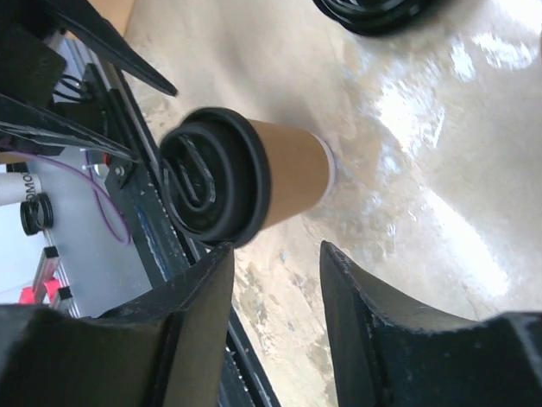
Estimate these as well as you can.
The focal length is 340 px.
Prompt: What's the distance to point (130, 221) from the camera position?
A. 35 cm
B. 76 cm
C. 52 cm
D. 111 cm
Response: C

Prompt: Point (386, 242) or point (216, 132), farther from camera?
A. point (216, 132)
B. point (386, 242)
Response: B

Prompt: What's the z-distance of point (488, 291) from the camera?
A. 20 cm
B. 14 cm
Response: A

